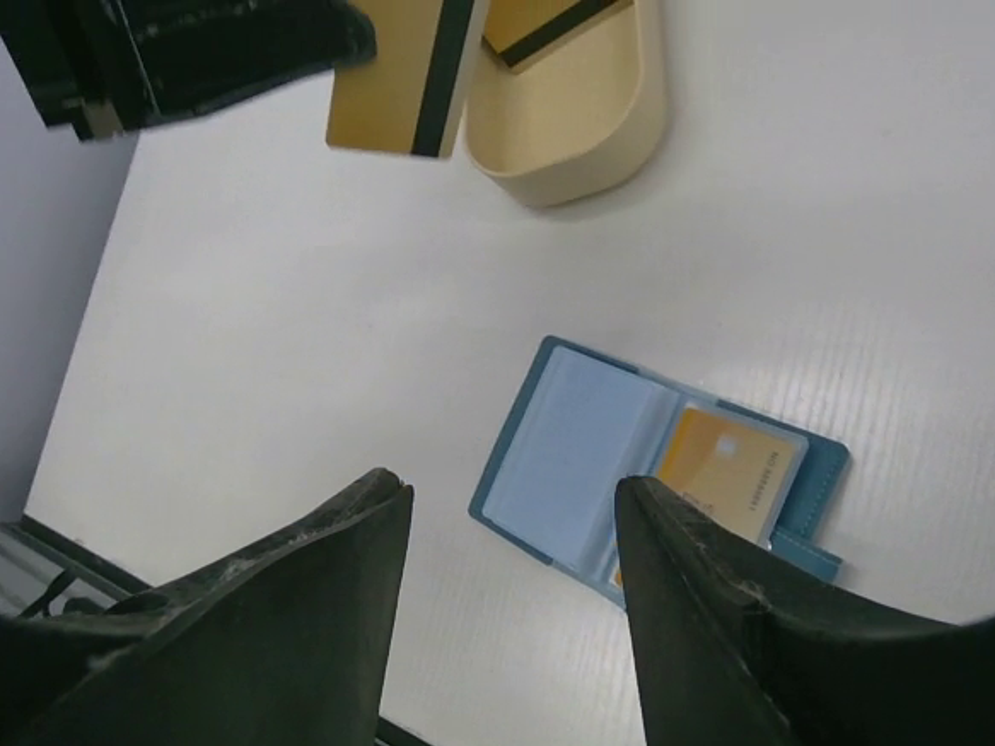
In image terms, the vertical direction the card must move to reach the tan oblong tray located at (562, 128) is up.
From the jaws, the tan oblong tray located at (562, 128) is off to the right as seen in the photo.
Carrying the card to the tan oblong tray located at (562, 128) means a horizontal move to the left in the frame.
